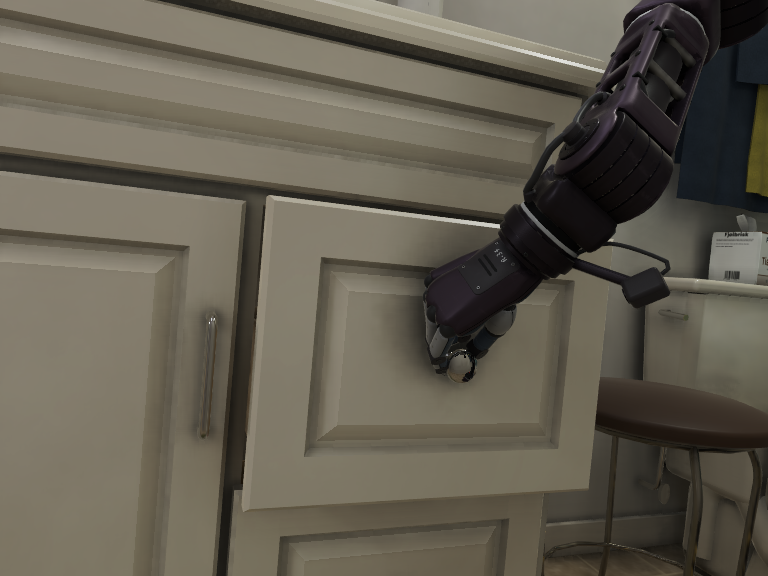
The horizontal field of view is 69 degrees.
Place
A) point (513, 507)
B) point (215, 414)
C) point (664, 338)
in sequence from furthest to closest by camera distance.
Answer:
1. point (664, 338)
2. point (513, 507)
3. point (215, 414)

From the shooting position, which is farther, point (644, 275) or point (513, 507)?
point (513, 507)

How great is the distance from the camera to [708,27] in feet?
1.551

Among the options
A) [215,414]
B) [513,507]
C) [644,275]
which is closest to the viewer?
[644,275]

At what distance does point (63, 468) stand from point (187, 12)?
0.396 metres

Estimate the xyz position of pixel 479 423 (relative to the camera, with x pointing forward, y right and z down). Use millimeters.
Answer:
(518, 88, 125)

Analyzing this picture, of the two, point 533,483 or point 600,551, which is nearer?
point 533,483

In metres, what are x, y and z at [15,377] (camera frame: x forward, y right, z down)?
(0.450, -0.295, 0.072)

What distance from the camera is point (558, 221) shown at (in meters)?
0.397

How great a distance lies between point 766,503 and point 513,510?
0.878 m

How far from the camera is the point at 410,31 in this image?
0.538m

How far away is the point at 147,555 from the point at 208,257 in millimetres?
268

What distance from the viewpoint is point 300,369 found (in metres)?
0.457

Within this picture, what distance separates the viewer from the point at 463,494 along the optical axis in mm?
516

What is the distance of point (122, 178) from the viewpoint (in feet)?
1.590

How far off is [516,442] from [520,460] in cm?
1.7

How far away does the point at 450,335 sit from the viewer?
428 millimetres

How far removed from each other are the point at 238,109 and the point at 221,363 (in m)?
0.226

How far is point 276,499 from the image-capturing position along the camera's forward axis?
457 mm

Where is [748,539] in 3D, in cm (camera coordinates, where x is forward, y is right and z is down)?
(87.2, 56.5, 39.0)

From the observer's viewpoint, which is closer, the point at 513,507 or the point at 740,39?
the point at 740,39

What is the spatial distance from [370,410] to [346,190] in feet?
0.675

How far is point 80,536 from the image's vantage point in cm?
47.3
